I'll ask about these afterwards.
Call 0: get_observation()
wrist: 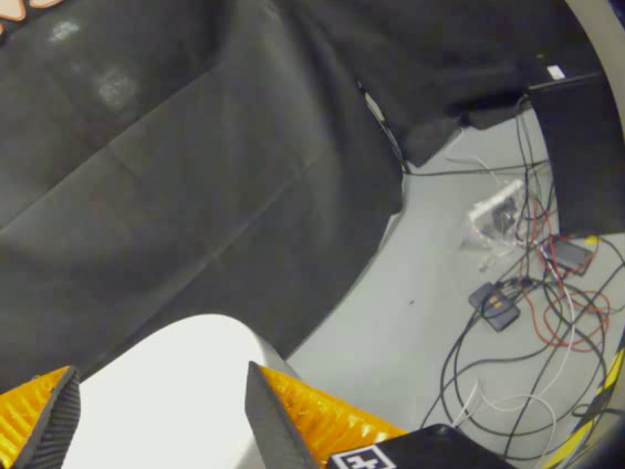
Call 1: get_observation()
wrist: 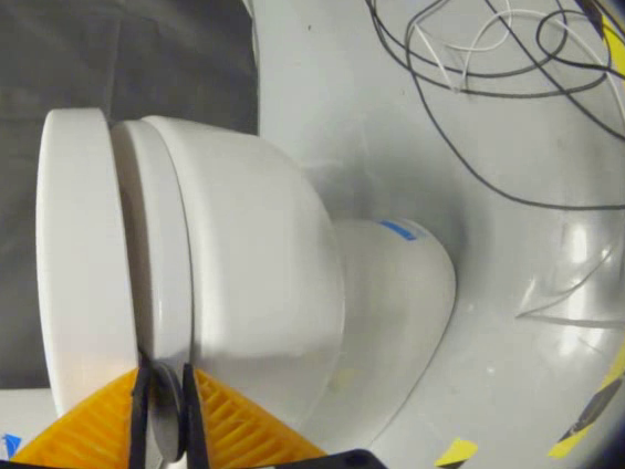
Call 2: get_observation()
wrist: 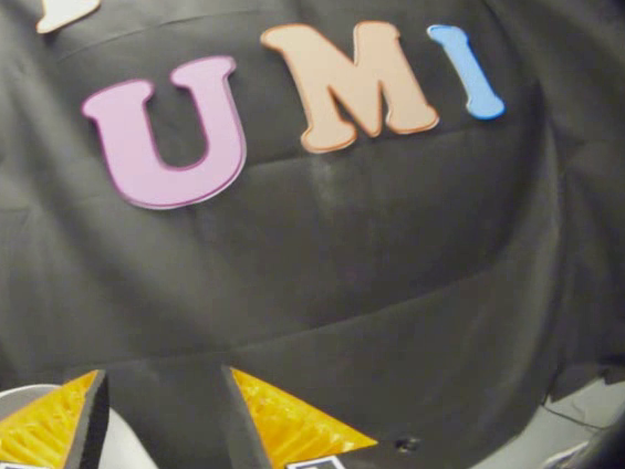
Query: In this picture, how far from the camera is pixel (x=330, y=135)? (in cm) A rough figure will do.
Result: 65 centimetres
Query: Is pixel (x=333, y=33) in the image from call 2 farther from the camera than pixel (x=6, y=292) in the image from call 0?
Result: yes
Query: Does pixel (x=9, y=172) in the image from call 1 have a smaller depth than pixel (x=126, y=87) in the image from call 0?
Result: yes
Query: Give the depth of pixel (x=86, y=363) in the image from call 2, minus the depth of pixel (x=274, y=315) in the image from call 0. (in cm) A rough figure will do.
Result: -27 centimetres
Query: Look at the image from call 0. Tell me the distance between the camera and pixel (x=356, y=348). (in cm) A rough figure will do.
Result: 67 centimetres
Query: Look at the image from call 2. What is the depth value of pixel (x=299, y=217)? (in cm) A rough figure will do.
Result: 65 centimetres
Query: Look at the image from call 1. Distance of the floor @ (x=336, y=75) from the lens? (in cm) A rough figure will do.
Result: 49 centimetres
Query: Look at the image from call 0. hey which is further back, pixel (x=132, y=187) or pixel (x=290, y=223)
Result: pixel (x=290, y=223)
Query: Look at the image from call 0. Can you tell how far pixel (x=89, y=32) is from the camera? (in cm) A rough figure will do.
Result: 53 centimetres
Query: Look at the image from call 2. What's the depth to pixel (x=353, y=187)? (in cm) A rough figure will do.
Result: 68 centimetres
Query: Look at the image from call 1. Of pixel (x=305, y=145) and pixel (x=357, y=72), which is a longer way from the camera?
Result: pixel (x=305, y=145)
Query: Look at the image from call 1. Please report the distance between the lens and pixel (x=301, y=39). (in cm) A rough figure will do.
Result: 55 centimetres
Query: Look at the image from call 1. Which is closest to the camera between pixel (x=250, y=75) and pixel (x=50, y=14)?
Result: pixel (x=50, y=14)
